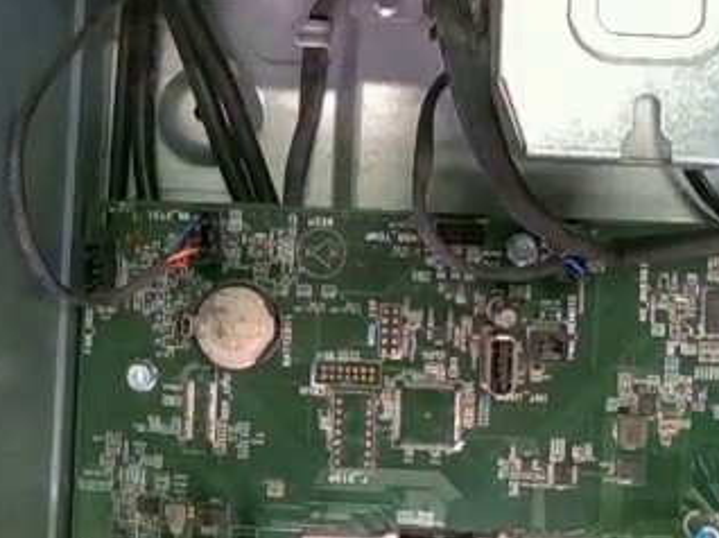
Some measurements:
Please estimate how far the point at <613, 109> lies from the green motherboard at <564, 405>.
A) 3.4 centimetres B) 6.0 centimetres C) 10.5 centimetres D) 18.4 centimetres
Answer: C)
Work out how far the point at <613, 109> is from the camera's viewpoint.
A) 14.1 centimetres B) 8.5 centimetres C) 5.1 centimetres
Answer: A)
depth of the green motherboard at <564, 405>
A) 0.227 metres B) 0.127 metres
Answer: A)
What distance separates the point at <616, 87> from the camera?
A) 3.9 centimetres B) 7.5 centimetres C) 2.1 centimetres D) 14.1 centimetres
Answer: D)
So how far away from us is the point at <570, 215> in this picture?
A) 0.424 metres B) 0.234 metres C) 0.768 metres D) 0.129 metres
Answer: B)
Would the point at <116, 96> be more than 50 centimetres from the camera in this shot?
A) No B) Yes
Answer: A)
